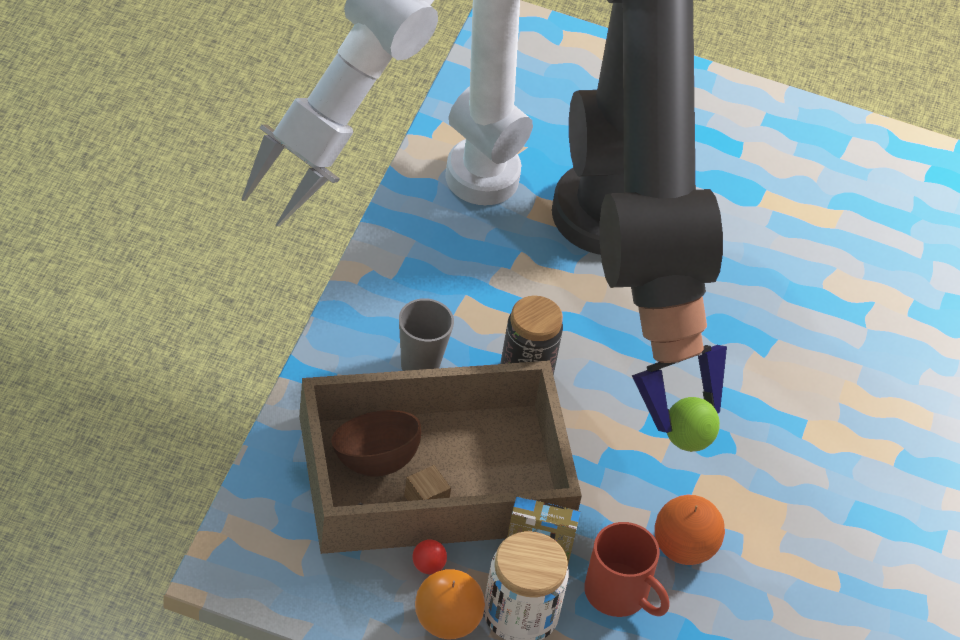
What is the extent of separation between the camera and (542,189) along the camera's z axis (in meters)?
3.33

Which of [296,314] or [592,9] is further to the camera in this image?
[592,9]

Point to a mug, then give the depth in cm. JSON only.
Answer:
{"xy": [624, 571], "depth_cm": 294.8}

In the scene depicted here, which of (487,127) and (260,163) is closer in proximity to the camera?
(260,163)

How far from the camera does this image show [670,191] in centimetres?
285.3

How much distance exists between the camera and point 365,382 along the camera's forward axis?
3.00m

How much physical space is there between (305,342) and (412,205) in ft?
0.89

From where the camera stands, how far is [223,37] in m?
4.57

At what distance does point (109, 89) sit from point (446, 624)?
6.234ft

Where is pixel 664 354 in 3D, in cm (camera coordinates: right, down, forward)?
(21.1, 3.9, 288.8)

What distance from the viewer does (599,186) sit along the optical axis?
321.0cm

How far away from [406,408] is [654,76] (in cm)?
50.8

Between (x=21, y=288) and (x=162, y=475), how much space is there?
443 millimetres

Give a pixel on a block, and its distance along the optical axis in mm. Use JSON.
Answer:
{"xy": [426, 485], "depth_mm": 2951}

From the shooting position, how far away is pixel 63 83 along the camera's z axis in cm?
445.5

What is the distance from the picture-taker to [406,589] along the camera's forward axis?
2906 mm

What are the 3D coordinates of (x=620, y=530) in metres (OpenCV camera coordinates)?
(0.161, 0.241, 2.903)

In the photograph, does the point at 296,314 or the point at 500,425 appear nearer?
the point at 500,425

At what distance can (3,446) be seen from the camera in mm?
3947
